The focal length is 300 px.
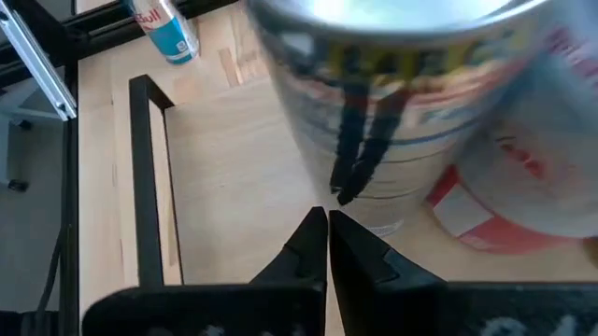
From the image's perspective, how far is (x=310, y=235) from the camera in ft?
0.262

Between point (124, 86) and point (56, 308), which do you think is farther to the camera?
point (124, 86)

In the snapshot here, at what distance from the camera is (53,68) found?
1.328ft

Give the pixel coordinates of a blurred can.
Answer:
(411, 104)

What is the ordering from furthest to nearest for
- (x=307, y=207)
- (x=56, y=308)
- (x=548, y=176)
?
1. (x=56, y=308)
2. (x=307, y=207)
3. (x=548, y=176)

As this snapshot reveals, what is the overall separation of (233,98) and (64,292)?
29.8cm

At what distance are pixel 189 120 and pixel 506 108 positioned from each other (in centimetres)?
18.1

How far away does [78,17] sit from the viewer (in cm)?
46.6

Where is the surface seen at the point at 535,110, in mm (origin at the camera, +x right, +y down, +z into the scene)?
(52, -13, 67)

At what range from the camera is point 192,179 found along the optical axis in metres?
0.185

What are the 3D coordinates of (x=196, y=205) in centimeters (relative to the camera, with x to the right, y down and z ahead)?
(-6.4, 2.2, 17.8)

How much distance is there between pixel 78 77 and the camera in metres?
0.445

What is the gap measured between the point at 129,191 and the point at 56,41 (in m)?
0.266

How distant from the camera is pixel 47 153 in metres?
1.478

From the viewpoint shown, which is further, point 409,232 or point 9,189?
point 9,189

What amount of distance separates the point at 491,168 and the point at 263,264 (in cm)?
11.6

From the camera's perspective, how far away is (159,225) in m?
0.142

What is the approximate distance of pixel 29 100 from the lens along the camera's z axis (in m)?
1.491
